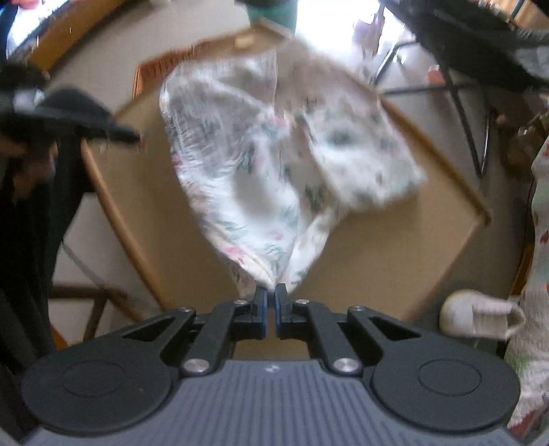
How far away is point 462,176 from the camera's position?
0.840 ft

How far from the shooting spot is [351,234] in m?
0.255

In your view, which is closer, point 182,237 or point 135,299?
point 182,237

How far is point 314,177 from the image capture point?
0.252 meters

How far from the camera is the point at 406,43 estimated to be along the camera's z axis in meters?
0.822

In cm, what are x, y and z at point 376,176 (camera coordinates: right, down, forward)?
(11.2, -5.6, 24.9)

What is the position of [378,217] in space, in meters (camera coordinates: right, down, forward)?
(0.116, -0.013, 0.257)

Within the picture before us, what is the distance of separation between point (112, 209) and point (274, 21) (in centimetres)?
96.0

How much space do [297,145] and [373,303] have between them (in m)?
0.180

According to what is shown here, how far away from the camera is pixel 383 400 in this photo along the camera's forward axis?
0.130 feet

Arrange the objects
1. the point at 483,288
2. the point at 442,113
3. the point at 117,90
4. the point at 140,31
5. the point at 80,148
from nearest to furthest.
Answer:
the point at 80,148 < the point at 483,288 < the point at 442,113 < the point at 117,90 < the point at 140,31

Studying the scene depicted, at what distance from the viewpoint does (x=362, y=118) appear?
0.894 feet

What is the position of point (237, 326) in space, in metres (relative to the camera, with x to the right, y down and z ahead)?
(-0.011, 0.034, 0.084)

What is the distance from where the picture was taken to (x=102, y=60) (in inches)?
42.02

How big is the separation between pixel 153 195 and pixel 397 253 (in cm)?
28.2

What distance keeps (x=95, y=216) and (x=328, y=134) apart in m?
0.929

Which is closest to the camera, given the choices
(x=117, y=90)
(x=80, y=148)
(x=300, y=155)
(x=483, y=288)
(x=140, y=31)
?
(x=300, y=155)

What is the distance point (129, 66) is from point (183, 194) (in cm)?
129.2

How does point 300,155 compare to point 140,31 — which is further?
point 140,31

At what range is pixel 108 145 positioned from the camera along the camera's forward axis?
0.302 meters

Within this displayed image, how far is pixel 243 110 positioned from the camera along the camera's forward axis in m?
0.220

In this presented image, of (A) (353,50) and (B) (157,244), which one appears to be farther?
(A) (353,50)

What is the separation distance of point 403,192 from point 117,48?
1.759 meters
